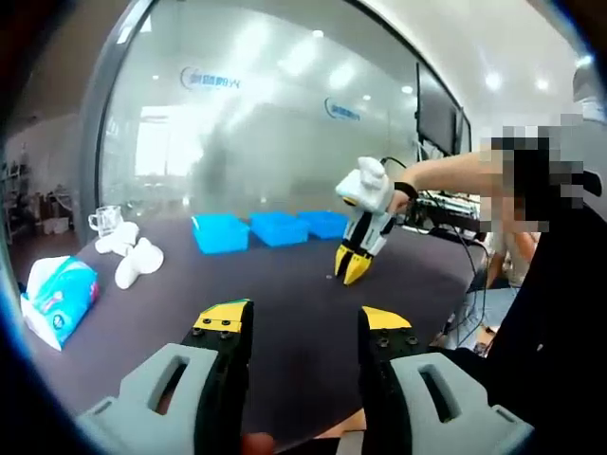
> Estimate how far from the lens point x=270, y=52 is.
Estimated at 0.617 meters.
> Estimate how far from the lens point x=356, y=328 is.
Estimated at 0.228 meters.
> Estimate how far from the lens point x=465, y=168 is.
Estimated at 0.271 meters.
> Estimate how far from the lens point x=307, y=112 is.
Estimated at 0.786 meters.
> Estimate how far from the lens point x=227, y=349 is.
Estimated at 0.063 meters.
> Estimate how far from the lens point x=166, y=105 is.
Estimated at 0.481 meters.
